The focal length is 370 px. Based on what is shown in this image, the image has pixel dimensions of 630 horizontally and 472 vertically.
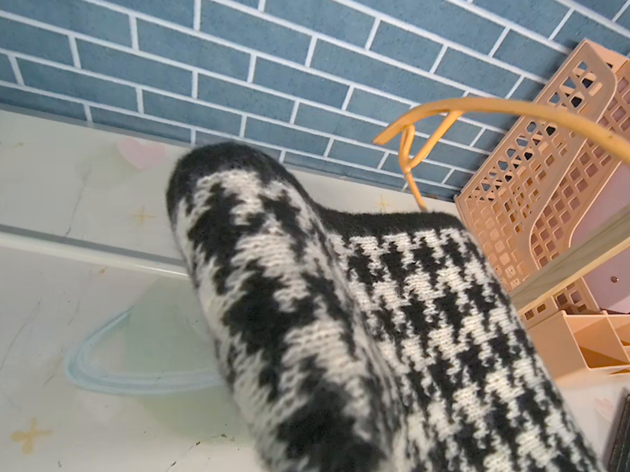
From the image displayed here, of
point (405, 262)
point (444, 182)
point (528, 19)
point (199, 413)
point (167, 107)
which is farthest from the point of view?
point (444, 182)

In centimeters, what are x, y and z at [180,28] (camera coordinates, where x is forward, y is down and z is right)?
(42.3, -20.7, -14.1)

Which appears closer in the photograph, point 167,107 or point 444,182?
point 167,107

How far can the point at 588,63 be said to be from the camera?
41.6cm

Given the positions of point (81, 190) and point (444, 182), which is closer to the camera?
point (81, 190)

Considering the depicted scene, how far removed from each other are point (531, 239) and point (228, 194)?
1.771 feet

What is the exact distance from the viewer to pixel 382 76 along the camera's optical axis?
1.545 feet

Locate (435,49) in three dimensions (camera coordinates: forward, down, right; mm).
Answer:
(447, -215, 151)

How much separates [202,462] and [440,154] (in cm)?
49.5

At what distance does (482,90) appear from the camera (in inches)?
19.43

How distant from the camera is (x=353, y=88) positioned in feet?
1.59

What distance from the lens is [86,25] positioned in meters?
0.42

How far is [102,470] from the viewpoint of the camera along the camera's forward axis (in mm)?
301

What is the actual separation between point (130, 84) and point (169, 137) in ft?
0.26

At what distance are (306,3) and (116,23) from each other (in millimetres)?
197

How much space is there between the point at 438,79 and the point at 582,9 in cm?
17.5

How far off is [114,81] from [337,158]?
0.29 m

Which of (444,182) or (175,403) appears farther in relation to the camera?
(444,182)

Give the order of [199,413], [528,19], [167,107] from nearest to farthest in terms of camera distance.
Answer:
[199,413] → [528,19] → [167,107]

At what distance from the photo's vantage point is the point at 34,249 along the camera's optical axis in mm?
384

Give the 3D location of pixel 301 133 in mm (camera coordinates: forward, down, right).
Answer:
(535, -134, -17)

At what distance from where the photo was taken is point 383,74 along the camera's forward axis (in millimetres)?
469

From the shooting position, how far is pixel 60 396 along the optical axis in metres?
0.32
